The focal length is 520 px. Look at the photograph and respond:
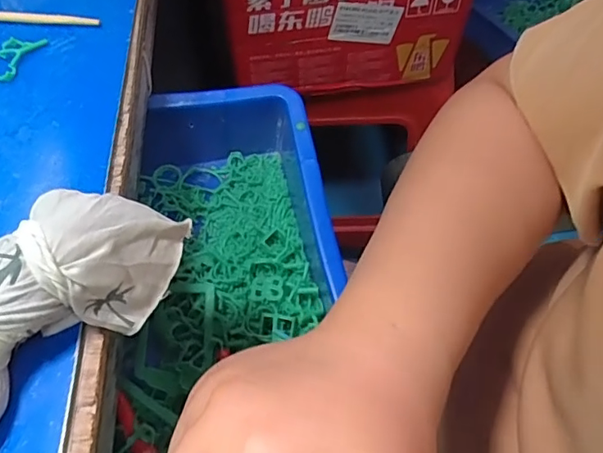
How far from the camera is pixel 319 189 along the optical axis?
1.120 ft

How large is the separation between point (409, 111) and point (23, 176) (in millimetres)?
548

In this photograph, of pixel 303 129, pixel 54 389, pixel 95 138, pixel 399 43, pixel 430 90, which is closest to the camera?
pixel 54 389

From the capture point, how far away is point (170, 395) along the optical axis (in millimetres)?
334

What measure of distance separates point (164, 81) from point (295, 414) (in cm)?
88.9

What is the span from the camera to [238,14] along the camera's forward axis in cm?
53.1

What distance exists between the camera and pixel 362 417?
17.0 centimetres

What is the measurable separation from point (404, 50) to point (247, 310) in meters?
0.386

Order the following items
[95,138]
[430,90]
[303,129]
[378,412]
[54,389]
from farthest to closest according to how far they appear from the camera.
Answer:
[430,90] → [303,129] → [95,138] → [54,389] → [378,412]

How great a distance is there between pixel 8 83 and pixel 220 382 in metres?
0.228

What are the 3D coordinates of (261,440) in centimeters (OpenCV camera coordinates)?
(-1.3, 6.1, 16.1)

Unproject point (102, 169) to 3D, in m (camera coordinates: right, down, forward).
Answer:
(-0.104, -0.030, 0.259)

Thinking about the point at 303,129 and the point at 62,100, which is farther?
the point at 303,129

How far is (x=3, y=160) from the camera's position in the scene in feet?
0.850

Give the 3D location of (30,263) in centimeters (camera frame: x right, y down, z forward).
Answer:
(-10.2, 1.4, 18.8)

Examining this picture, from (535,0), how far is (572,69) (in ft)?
2.348

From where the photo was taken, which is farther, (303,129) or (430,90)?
(430,90)

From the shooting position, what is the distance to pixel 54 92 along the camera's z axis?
0.284 metres

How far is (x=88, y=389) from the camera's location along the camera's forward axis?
0.693 feet

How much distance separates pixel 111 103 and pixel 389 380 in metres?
0.204

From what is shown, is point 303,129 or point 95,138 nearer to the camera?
point 95,138

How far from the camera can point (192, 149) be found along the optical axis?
16.20 inches

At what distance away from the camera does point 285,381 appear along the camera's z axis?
0.597 ft
